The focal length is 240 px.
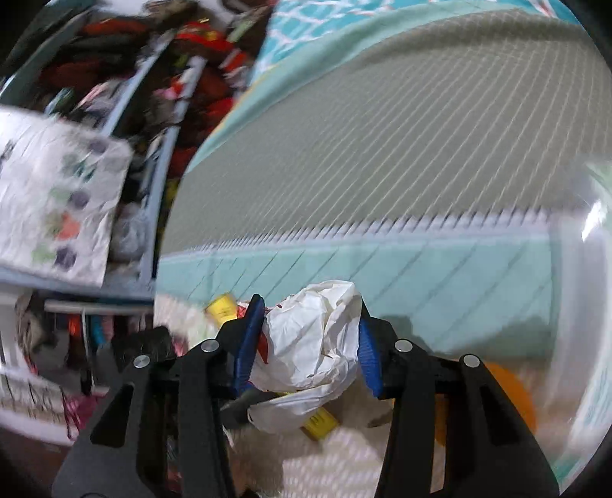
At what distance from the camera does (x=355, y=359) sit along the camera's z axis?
9.5cm

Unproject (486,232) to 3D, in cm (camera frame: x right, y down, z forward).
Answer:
(10.7, -0.8, 10.9)

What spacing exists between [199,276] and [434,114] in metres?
0.35

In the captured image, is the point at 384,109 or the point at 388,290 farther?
the point at 384,109

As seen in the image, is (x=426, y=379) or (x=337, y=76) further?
(x=337, y=76)

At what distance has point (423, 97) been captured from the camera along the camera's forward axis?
15.0 cm

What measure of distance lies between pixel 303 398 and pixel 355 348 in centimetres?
3.3

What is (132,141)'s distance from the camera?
3.108 ft

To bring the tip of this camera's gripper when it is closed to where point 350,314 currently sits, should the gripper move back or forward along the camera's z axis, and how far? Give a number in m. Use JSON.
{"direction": "back", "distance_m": 0.028}

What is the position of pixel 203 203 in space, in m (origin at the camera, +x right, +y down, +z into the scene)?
(-0.186, -0.077, 0.394)

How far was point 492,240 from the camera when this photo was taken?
106 millimetres

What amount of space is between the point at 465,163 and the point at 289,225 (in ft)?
0.52

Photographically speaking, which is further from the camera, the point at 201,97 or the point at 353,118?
the point at 201,97

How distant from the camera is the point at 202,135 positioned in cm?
125.9

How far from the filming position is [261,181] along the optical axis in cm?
27.4

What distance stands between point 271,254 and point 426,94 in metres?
0.21

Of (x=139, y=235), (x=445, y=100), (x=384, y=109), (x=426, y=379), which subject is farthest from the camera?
(x=139, y=235)

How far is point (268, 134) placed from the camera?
0.964ft

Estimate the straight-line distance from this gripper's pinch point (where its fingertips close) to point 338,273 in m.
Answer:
0.05

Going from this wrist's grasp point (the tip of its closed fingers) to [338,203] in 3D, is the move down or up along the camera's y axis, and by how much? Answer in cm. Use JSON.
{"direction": "up", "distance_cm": 7.1}

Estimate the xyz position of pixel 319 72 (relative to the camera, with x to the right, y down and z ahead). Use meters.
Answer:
(0.017, -0.227, 0.248)

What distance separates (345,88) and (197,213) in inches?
12.97

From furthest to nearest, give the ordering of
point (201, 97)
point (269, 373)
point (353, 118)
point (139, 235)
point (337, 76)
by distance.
point (201, 97) > point (139, 235) > point (337, 76) > point (353, 118) > point (269, 373)

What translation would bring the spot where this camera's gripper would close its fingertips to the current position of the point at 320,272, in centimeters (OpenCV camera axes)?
(1.0, -1.6, 5.5)

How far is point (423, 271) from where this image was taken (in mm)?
132

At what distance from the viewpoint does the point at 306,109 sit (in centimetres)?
25.1
